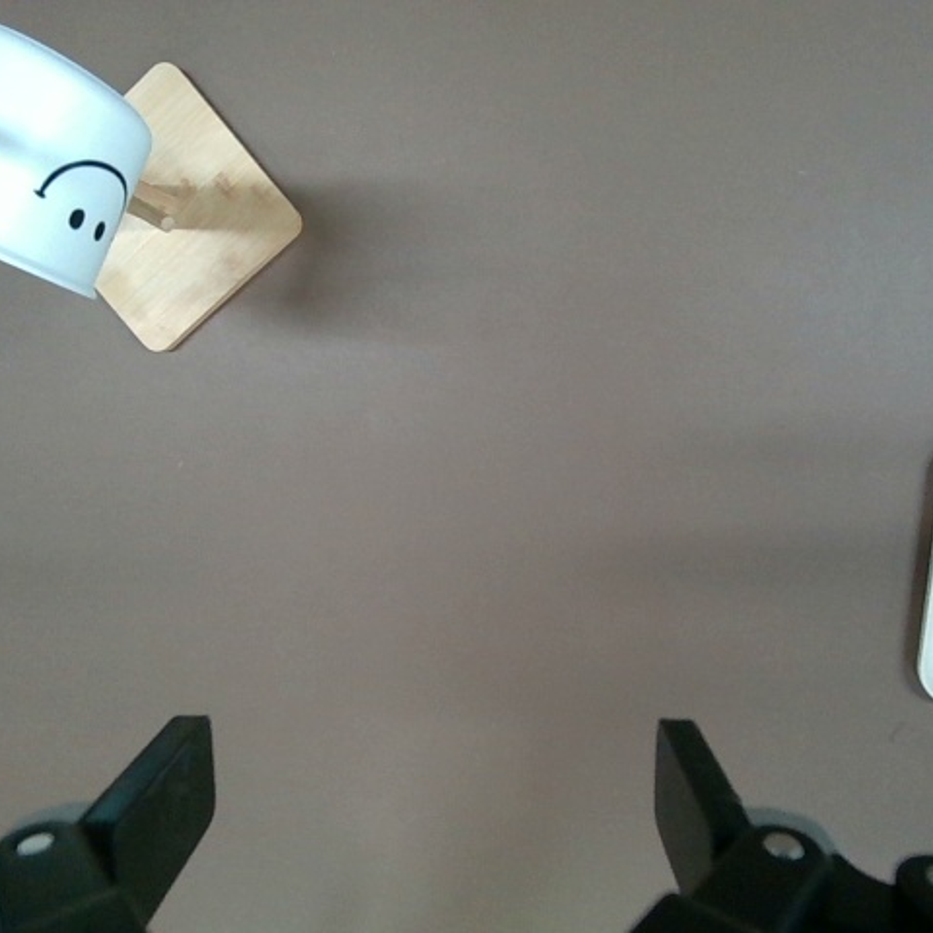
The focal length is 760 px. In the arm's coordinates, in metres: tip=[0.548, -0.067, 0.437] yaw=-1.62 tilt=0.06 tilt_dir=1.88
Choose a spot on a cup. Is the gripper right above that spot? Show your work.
Cup: at (37, 183)
Going straight down, the gripper lands at: (501, 492)
Offset right in the picture ≈ -0.180 m
Offset up in the picture ≈ 0.169 m
Picture right, in the arm's axes = (cos(yaw), sin(yaw)) = (cos(-1.62), sin(-1.62)) = (-0.049, -0.999)
Picture up, in the arm's axes = (-sin(yaw), cos(yaw)) = (0.999, -0.049)
Move = offset right * picture right + offset up * picture up = -0.180 * (-0.049, -0.999) + 0.169 * (0.999, -0.049) = (0.178, 0.172) m
Goal = tip + move = (0.548, -0.067) + (0.178, 0.172) = (0.726, 0.105) m
Length of the move = sqrt(0.178^2 + 0.172^2) = 0.248 m
Lined up (within 0.02 m)? 0.248 >= 0.02, so no
